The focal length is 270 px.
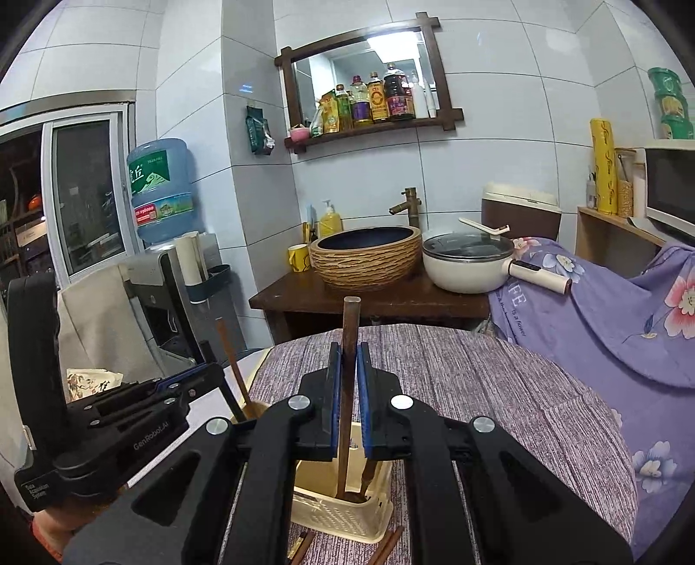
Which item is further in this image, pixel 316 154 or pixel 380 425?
pixel 316 154

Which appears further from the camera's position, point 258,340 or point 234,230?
point 258,340

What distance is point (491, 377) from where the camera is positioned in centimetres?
39.0

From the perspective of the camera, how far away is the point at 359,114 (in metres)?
0.906

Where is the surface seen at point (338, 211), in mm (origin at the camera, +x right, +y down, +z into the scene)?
(-40, -309, 1181)

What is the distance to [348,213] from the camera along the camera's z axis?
3.835 feet

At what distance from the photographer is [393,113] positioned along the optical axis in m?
0.840

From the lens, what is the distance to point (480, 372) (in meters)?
0.410

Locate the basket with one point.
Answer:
(348, 513)

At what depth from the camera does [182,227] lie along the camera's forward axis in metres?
0.857

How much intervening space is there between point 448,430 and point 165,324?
113.5 centimetres

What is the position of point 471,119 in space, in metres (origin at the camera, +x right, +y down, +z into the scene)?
(0.491, -0.638, 0.836)

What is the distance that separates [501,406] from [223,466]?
40.9cm

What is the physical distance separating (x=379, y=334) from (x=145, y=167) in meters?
0.944

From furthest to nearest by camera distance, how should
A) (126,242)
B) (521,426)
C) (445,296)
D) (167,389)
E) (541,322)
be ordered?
(126,242), (445,296), (541,322), (521,426), (167,389)

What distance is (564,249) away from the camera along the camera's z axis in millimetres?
615

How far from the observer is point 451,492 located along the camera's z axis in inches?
1.71

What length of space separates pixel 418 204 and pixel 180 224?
912 mm
